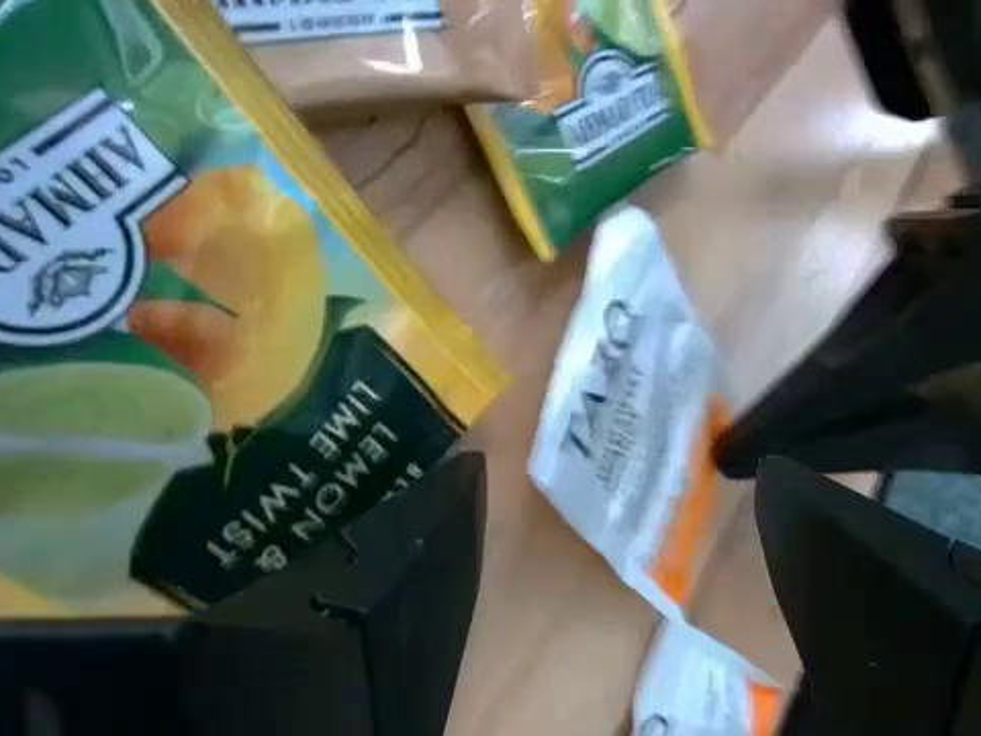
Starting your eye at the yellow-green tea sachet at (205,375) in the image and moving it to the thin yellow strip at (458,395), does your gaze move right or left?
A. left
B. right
B
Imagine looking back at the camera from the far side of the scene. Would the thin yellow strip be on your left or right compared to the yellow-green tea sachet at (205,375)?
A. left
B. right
A
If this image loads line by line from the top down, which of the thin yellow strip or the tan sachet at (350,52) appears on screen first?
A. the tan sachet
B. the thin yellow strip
A
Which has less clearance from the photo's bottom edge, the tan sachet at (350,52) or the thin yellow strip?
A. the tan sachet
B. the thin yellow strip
B
